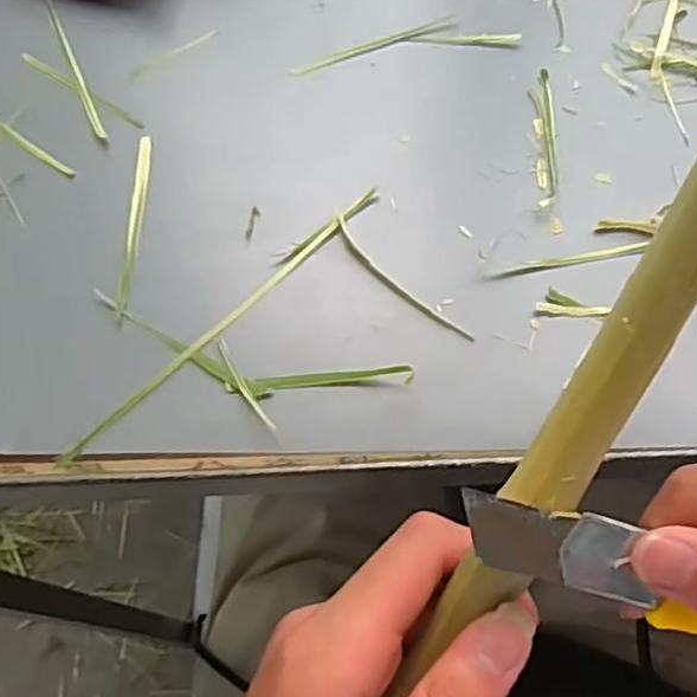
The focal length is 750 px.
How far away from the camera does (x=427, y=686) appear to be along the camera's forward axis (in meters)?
0.194

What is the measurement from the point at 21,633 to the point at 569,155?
0.974 metres

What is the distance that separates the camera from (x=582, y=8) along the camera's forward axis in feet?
1.138

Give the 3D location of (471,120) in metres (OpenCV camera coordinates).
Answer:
(0.056, -0.101, 0.323)

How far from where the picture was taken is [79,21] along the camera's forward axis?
36.7cm

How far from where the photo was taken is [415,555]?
209 mm

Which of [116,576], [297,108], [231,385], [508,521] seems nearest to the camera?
[508,521]

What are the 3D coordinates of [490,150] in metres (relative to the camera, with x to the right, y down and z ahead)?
(0.063, -0.085, 0.314)

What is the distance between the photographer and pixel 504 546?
0.187 m

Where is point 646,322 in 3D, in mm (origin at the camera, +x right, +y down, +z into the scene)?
(73, -6, 172)

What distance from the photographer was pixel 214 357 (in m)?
0.280

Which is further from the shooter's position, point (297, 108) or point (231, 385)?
point (297, 108)

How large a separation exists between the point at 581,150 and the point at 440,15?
0.343ft

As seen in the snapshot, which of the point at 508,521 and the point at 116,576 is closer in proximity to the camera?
the point at 508,521

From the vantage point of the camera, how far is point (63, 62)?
0.355 metres

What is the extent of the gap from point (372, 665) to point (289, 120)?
22.7 centimetres

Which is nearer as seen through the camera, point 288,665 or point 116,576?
point 288,665

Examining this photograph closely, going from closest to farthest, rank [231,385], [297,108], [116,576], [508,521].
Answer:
[508,521], [231,385], [297,108], [116,576]

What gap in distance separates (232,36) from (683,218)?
257mm

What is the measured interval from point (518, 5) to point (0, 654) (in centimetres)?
100.3

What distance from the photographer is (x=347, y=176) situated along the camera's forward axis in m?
0.314

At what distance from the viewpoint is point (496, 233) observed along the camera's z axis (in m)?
0.294
